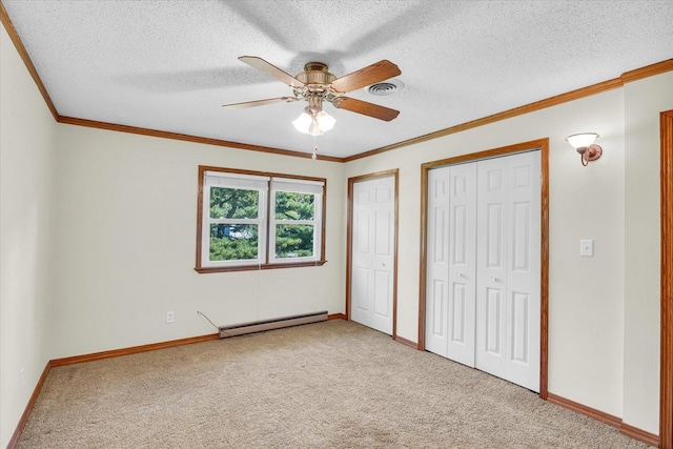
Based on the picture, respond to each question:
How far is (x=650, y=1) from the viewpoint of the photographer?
65.4 inches

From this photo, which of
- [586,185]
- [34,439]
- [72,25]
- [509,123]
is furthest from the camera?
[509,123]

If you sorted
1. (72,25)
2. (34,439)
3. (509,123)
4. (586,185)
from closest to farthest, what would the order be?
(72,25), (34,439), (586,185), (509,123)

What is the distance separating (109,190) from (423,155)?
3393 mm

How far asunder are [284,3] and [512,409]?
10.2 ft

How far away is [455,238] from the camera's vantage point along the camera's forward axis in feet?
12.2

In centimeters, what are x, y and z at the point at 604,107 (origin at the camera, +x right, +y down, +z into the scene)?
(195, -85, 261)

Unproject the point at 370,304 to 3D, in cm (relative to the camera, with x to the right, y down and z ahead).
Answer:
(47, 109, 490)

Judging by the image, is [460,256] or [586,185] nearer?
[586,185]

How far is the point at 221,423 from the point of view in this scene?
8.19ft

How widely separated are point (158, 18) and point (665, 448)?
384 cm

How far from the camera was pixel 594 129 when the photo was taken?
2.66 metres

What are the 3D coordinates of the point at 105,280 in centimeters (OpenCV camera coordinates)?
(-238, 57, 369)

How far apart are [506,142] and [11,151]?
142 inches

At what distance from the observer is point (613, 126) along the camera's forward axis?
2.56 meters

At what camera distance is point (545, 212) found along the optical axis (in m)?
2.92

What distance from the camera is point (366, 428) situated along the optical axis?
246cm

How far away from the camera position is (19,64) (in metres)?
2.12

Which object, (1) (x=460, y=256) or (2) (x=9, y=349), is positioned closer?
(2) (x=9, y=349)

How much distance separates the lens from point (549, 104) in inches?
114

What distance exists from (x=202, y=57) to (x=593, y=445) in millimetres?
3484

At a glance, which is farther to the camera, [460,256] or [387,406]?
[460,256]

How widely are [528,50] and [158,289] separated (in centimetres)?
401
